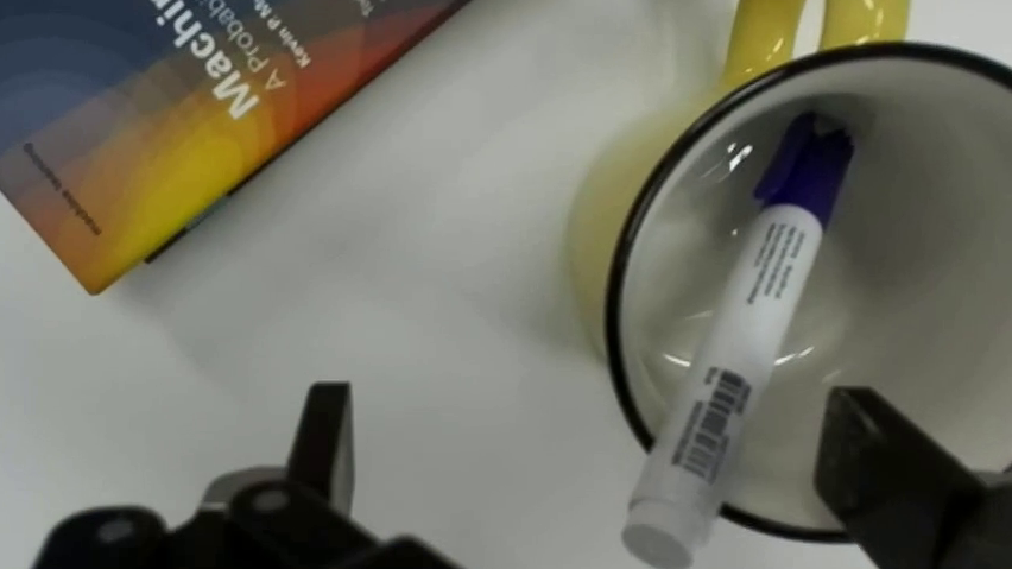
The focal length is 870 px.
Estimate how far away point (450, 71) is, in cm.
23.7
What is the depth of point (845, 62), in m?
0.151
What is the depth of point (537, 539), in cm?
26.7
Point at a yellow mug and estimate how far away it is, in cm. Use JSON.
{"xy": [993, 190], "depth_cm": 17.7}
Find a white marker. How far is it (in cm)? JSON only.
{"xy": [745, 322], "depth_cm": 17.5}
